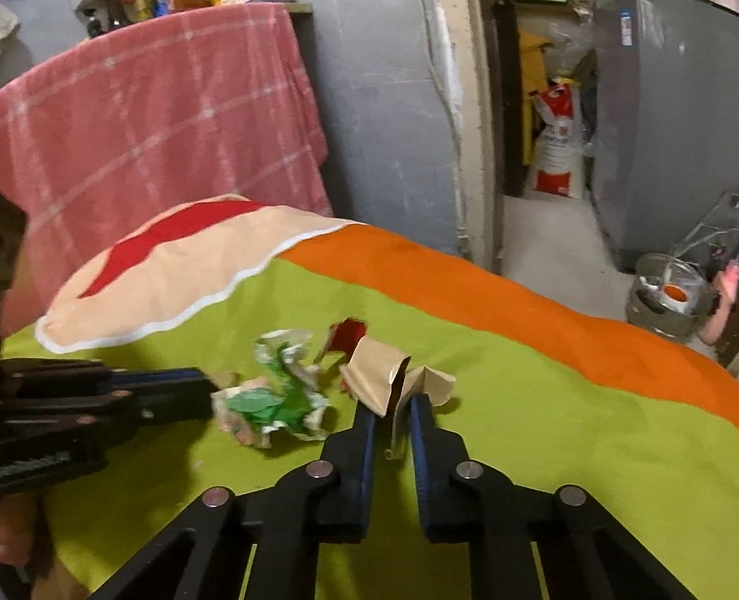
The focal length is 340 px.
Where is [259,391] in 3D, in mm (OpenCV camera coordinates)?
(-42, 34, 119)

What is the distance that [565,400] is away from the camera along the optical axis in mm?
120

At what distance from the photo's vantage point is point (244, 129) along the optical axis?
1.191 feet

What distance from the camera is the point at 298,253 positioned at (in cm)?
20.5

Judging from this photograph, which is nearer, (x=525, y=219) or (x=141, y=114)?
(x=141, y=114)

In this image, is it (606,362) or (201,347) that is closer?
(606,362)

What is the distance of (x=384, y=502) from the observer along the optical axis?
0.104m

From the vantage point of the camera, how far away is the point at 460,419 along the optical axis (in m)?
0.123

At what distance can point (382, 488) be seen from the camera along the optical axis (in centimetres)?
10.8

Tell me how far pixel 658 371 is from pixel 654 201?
817 mm

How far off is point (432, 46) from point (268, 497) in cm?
53.4

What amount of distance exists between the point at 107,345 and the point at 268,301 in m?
0.116

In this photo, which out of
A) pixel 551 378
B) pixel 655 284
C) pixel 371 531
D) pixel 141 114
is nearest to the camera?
pixel 371 531

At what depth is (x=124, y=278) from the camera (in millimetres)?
199

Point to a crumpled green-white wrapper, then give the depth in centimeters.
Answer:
(274, 390), 12.4 centimeters

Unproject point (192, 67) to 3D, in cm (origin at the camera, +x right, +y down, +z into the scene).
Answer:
(-20.0, -26.1, 27.1)

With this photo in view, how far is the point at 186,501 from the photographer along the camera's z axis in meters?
0.110

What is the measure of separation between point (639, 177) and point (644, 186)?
0.027 meters
